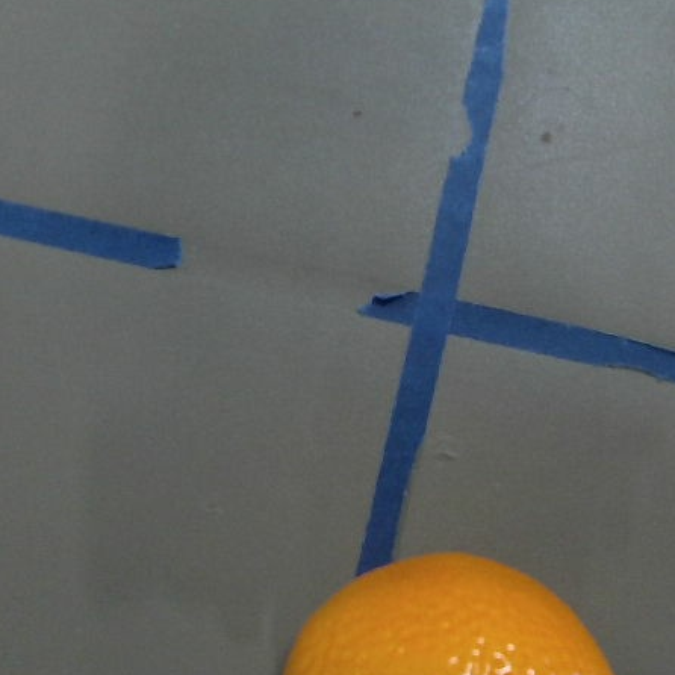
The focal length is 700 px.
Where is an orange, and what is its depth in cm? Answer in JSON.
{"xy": [445, 622], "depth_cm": 13.5}
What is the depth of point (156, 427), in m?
0.186
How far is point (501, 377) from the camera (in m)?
0.190
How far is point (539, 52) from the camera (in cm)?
20.4
